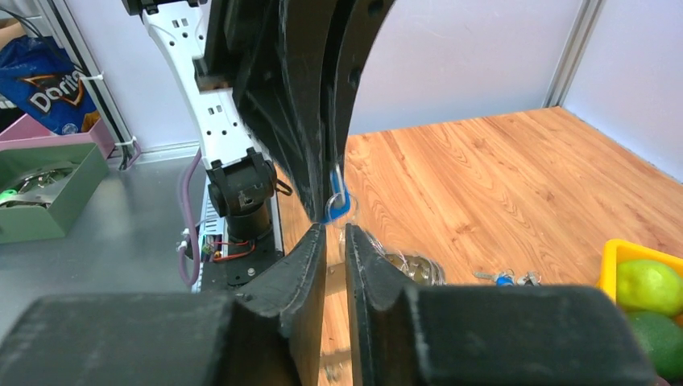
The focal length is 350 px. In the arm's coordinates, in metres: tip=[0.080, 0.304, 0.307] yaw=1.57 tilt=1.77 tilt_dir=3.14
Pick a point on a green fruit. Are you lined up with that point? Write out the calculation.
Green fruit: at (648, 281)
Spot straight below the gripper: below the picture
Offset right in the picture ≈ 0.351 m
Offset up in the picture ≈ 0.134 m
Picture right, in the arm's axes = (cos(yaw), sin(yaw)) = (cos(1.57), sin(1.57)) = (0.001, 1.000)
Picture up, in the arm's axes = (-sin(yaw), cos(yaw)) = (-1.000, 0.001)
Move = offset right * picture right + offset up * picture up = 0.351 * (0.001, 1.000) + 0.134 * (-1.000, 0.001) = (-0.134, 0.351) m
New position = tip + move = (0.080, 0.304) + (-0.134, 0.351) = (-0.054, 0.655) m
Distance to move = sqrt((-0.134)^2 + 0.351^2) = 0.376 m
Lined up (within 0.02 m)? 0.376 >= 0.02, so no
